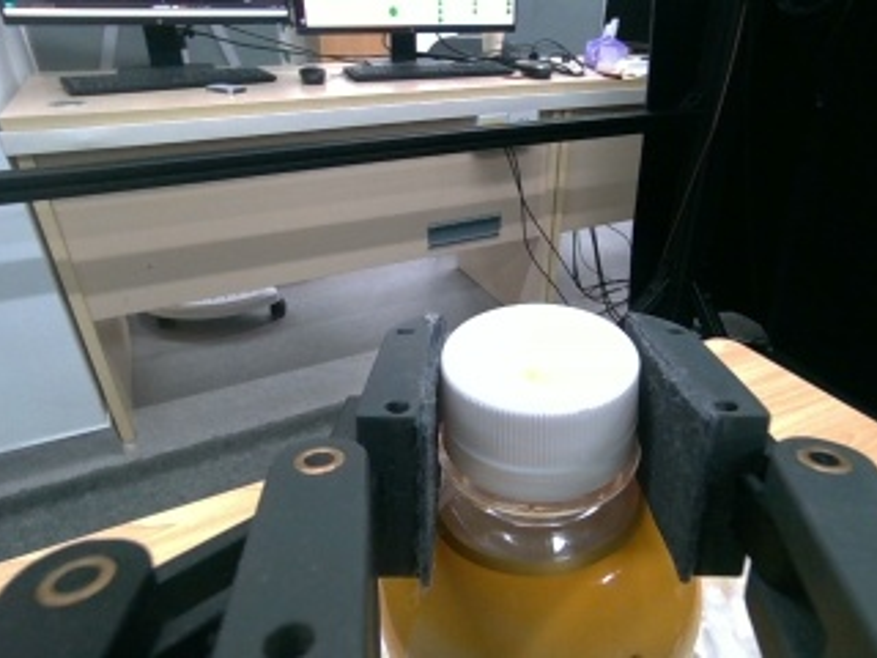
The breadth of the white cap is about 28 millimetres.
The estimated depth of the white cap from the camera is 91 millimetres.
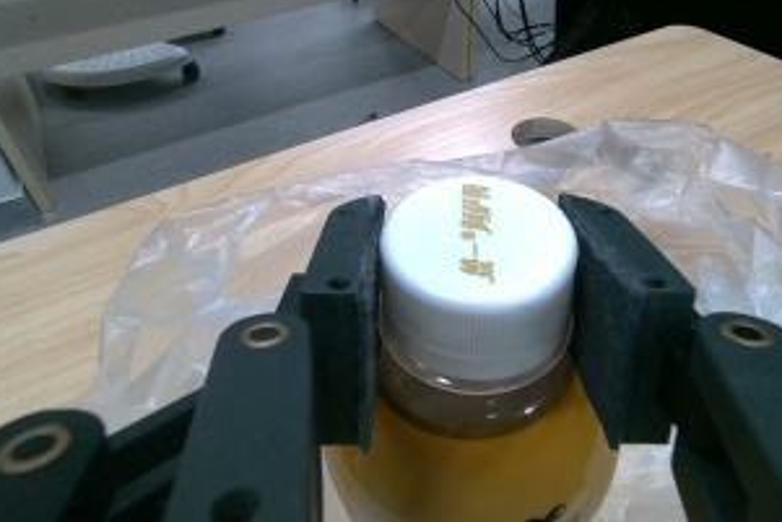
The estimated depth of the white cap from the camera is 91 millimetres.
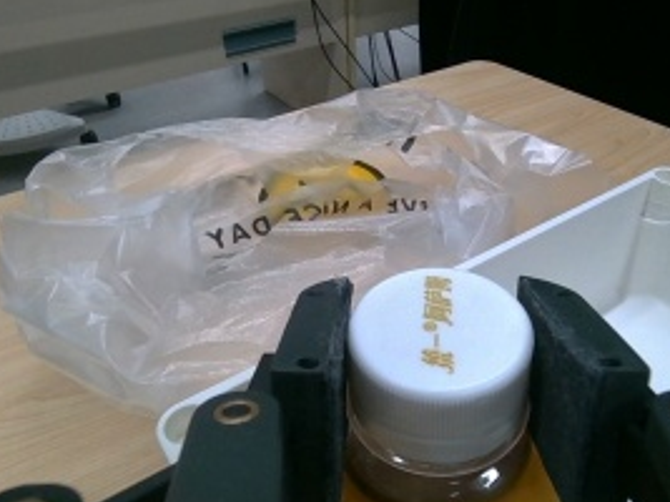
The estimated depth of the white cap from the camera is 91 millimetres.
